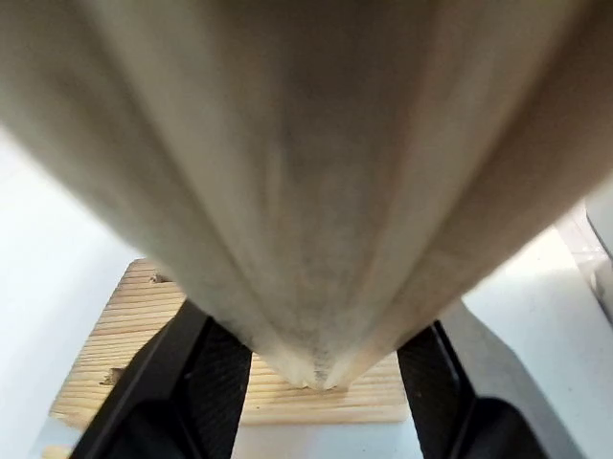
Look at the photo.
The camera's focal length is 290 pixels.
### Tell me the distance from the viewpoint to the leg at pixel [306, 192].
It's about 0.042 metres away.

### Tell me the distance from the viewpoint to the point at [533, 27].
It's about 0.031 metres away.

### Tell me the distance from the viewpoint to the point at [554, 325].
It's about 0.202 metres away.

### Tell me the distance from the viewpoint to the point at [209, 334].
It's about 0.063 metres away.

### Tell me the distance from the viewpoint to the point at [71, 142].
It's about 0.039 metres away.

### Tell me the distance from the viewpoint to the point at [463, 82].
It's about 0.034 metres away.

